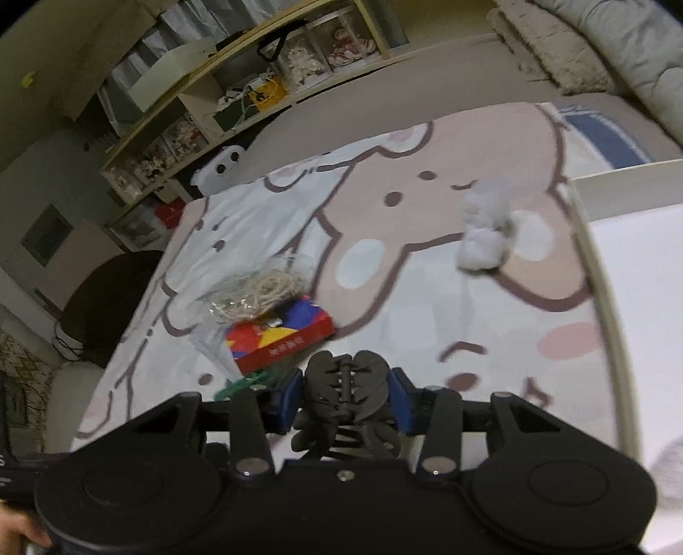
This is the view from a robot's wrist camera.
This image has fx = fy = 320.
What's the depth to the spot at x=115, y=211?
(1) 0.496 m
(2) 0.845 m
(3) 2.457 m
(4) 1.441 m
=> (4)
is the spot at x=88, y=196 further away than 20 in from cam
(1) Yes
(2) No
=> (1)
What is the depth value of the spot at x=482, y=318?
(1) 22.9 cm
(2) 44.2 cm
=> (1)
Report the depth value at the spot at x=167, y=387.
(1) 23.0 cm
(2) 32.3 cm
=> (2)
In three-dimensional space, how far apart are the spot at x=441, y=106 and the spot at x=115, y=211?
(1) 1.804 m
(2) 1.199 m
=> (1)
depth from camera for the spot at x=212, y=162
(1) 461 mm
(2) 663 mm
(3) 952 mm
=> (3)
